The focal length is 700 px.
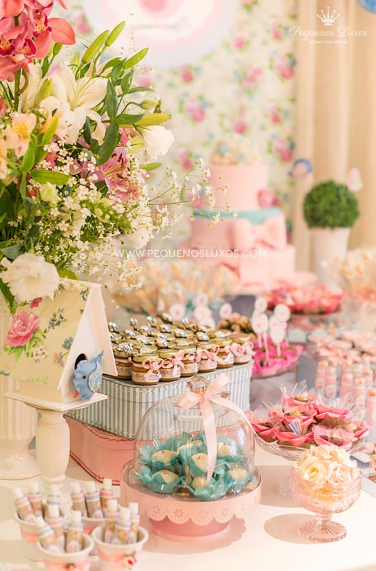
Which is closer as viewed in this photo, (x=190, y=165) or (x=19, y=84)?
(x=19, y=84)

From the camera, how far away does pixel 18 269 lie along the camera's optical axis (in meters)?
1.13

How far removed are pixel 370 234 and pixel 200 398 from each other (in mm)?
3346

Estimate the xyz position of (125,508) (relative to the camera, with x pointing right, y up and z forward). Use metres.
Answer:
(-0.09, -0.32, 1.00)

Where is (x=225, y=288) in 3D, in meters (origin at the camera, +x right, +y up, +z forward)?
(0.15, -0.01, 2.78)

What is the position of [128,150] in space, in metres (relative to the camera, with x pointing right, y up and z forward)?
(-0.11, 0.25, 1.31)

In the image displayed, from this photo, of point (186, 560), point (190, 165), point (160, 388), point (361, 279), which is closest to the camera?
point (186, 560)

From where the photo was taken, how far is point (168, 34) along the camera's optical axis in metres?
4.34

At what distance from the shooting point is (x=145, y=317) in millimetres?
2471

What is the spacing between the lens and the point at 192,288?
2.61 m

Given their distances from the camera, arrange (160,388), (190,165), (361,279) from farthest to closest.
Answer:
(190,165)
(361,279)
(160,388)

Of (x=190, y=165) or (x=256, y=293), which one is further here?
(x=190, y=165)

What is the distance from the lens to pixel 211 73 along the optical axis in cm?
449

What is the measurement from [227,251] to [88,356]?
6.43ft

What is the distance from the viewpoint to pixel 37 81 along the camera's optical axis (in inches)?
47.2

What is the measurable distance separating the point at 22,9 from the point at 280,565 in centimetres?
96

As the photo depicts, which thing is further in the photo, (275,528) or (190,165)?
(190,165)

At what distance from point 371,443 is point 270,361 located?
0.53 metres

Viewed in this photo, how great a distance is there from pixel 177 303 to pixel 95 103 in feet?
4.43

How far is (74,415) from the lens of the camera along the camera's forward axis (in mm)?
1494

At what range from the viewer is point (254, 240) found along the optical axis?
319 centimetres

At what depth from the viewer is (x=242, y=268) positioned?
3090mm

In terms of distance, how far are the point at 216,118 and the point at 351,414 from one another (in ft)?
11.2
